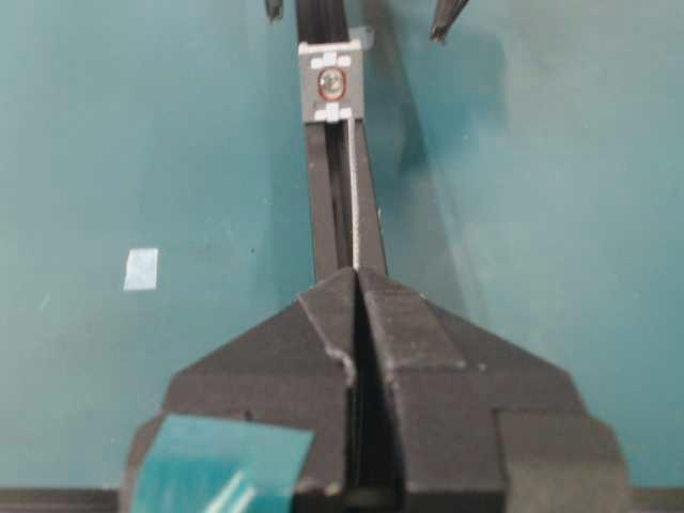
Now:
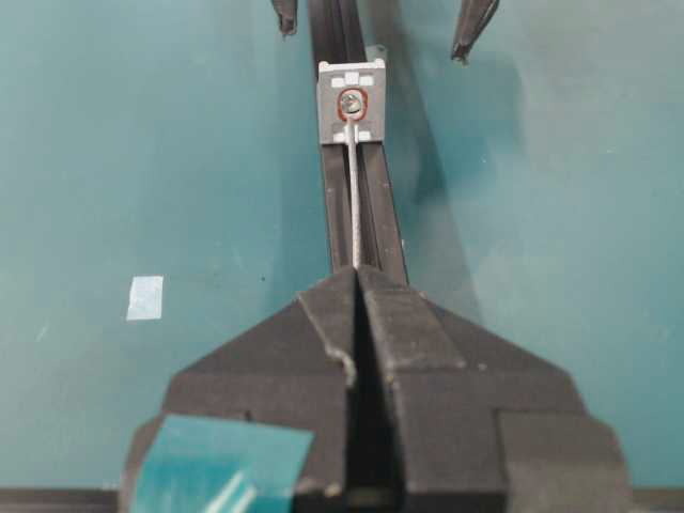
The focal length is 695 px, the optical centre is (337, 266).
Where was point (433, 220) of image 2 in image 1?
[415, 193]
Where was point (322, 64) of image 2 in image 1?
[301, 46]
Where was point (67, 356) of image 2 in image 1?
[68, 326]
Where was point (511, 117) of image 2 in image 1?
[493, 91]
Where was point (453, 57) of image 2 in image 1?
[432, 37]
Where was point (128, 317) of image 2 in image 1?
[126, 287]
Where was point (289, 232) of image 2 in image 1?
[277, 206]
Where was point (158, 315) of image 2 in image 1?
[154, 286]
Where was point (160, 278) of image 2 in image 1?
[156, 250]
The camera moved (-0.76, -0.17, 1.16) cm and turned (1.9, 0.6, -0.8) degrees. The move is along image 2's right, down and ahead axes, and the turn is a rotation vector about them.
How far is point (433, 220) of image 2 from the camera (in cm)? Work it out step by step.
In image 1: (415, 193)
Lens distortion: small
With the camera's turn undone = (415, 193) rotated by (-1.9, -0.6, 0.8) degrees = (408, 217)
Shift in x = 408 − 433 = -25 px
Pixels from centre = 408 − 337 = 71 px
Depth = (focal length × move right − pixels from centre × move ahead) / shift = (695 × (-0.76) − 71 × 1.16) / (-25) = (-528.2 − 82.36) / (-25) = -610.56 / (-25) = 24.4 cm
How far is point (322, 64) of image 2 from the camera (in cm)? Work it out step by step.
In image 1: (301, 46)
Lens distortion: small
With the camera's turn undone = (301, 46) rotated by (-1.9, -0.6, 0.8) degrees = (297, 70)
Shift in x = 297 − 322 = -25 px
Pixels from centre = 297 − 337 = -40 px
Depth = (focal length × move right − pixels from centre × move ahead) / shift = (695 × (-0.76) − (-40) × 1.16) / (-25) = (-528.2 − (-46.4)) / (-25) = -481.8 / (-25) = 19.3 cm
